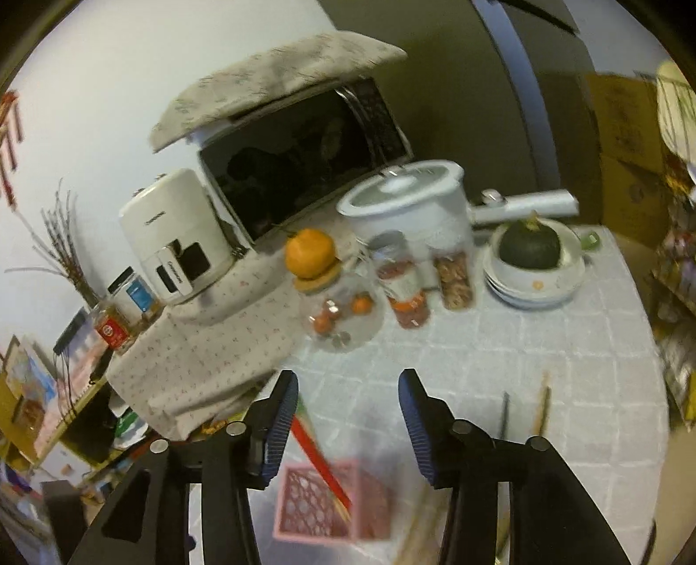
Q1. Would you say pixel (326, 488) or pixel (142, 427) is farther from the camera?
A1. Pixel (142, 427) is further away.

Q2. If I'm looking through this camera, how far away is pixel (303, 279) in cm? Roughly is fine.
A2. Pixel (303, 279) sits about 42 cm away.

Q3. Estimate the camera's range to pixel (173, 368). Answer in cm. Roughly is fine.
A3. The depth is 57 cm.

Q4. Is the camera more than 30 cm away from pixel (214, 252)?
A4. yes

